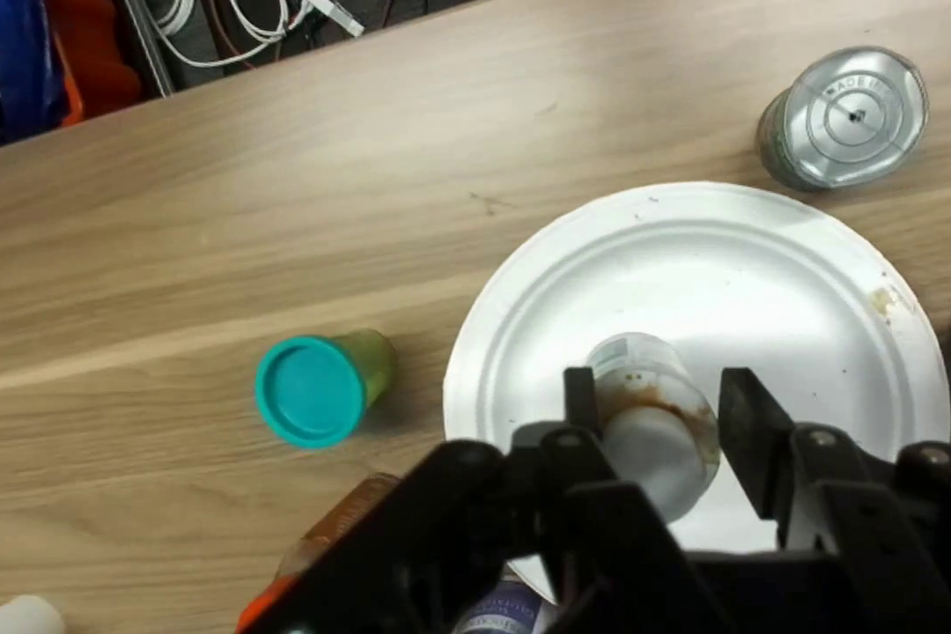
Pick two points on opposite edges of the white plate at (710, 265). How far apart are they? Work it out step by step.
Physical size ~ 19.2 cm
Edge pixels: (469, 313), (929, 324)
Size in the image = sqrt((929 - 469)**2 + (324 - 313)**2) = 460 px
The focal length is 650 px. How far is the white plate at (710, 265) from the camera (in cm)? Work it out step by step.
Distance from the camera = focal length * physical size / size in the image = 650 * 19.2 / 460 = 27.1 cm
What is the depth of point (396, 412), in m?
0.335
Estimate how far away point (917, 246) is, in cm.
27.4
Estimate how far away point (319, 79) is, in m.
0.311
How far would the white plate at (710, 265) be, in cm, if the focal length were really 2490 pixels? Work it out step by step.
Distance from the camera = focal length * physical size / size in the image = 2490 * 19.2 / 460 = 103.9 cm
